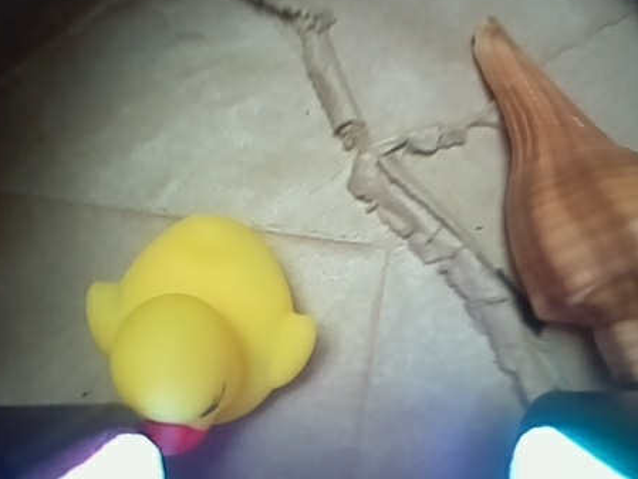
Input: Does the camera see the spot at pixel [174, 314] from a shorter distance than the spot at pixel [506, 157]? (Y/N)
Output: Y
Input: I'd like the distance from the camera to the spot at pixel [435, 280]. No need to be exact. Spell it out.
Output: Eighty-five millimetres
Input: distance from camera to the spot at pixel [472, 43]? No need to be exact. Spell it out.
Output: Ninety-seven millimetres
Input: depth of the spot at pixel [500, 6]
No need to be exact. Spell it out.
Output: Ninety-nine millimetres
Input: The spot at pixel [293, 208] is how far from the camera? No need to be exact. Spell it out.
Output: Ninety millimetres
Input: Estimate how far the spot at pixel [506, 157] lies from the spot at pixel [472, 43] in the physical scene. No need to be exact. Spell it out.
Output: Twenty-six millimetres
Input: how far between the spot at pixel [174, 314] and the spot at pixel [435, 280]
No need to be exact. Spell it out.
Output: Forty-six millimetres
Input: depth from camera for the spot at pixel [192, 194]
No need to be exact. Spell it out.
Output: Ninety-one millimetres
